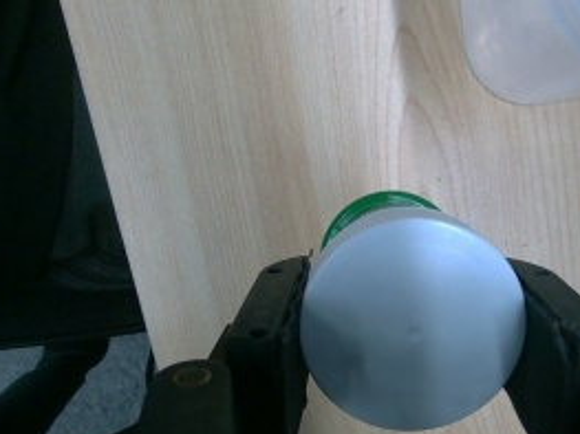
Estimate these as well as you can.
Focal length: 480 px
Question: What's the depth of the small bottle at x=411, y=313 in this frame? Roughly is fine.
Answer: 8 cm.

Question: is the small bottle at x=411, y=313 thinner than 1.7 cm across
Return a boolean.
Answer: False

